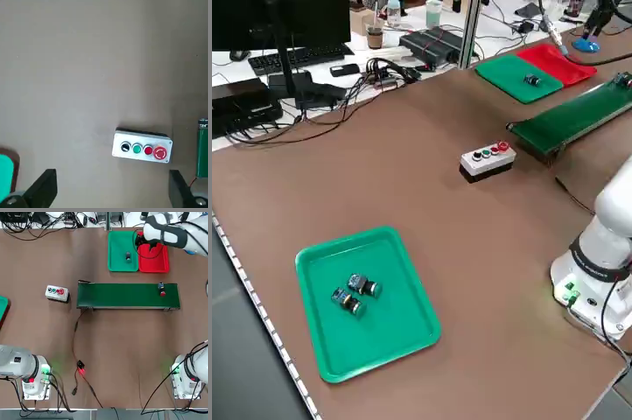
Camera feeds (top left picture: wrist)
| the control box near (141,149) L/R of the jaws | right |
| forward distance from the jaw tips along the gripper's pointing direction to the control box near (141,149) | 15.1 in |
